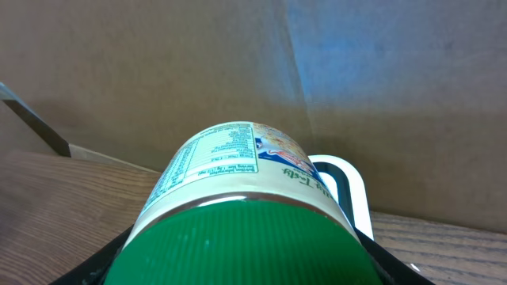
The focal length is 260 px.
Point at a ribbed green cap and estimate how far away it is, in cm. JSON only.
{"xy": [252, 242], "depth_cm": 5.3}
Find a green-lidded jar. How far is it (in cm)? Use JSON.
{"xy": [242, 224], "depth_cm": 5.7}
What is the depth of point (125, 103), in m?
0.30
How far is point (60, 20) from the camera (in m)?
0.23
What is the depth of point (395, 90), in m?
0.14
